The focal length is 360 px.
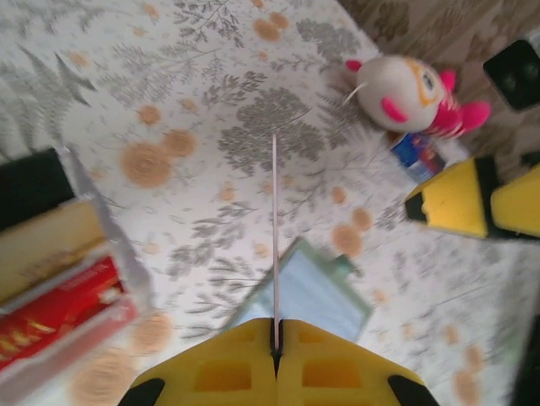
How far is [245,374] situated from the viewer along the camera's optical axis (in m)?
0.071

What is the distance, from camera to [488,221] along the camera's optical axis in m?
0.248

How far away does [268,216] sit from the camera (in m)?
0.354

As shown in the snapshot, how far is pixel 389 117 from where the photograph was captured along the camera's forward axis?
443mm

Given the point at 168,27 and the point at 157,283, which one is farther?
the point at 168,27

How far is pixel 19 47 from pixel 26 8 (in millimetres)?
49

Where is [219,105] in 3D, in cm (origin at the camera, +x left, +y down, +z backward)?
(5.5, -10.6, -38.8)

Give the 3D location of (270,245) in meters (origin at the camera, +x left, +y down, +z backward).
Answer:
(0.000, 0.041, -0.340)

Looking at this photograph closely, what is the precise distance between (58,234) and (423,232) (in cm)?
40.7

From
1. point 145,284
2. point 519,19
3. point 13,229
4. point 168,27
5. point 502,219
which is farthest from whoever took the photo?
point 519,19

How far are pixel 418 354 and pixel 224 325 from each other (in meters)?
0.216

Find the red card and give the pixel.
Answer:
[274, 234]

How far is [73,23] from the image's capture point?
346 mm

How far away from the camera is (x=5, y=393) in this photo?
19.9 cm

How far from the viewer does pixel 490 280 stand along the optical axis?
0.477 meters

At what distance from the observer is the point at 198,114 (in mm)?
368

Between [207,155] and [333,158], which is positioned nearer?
[207,155]

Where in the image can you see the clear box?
(56,298)

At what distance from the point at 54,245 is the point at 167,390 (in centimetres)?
18.7
